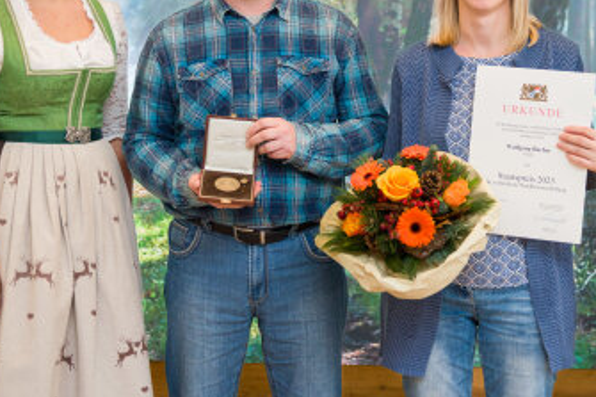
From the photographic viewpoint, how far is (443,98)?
195 centimetres

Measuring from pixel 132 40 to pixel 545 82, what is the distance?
8.73ft

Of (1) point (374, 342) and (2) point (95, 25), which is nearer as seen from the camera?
(2) point (95, 25)

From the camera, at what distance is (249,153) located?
6.44 feet

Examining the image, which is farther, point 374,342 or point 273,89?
point 374,342

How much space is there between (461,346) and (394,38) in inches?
93.6

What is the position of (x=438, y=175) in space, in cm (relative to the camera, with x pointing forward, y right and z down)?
(170, 26, -4)

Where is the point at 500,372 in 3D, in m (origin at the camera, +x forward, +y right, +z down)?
(1.90, 0.42, 0.36)

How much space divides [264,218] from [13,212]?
551mm

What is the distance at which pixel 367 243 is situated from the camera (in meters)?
1.74

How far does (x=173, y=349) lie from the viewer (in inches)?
86.3

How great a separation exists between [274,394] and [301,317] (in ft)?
0.77

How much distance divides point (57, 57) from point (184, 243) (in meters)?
0.51

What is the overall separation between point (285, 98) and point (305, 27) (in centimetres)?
18

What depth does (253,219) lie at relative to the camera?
2.11 metres

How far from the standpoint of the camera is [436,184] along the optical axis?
169 centimetres

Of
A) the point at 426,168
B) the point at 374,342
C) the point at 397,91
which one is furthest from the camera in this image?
the point at 374,342

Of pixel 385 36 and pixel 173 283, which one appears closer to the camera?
pixel 173 283

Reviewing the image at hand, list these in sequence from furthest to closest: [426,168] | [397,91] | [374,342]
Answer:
[374,342], [397,91], [426,168]

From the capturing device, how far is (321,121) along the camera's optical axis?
2.17 m

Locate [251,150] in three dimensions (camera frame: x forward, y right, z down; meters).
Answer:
(1.97, -0.10, -0.10)

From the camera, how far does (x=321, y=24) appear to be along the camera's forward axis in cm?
218

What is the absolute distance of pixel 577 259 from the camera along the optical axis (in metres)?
3.96
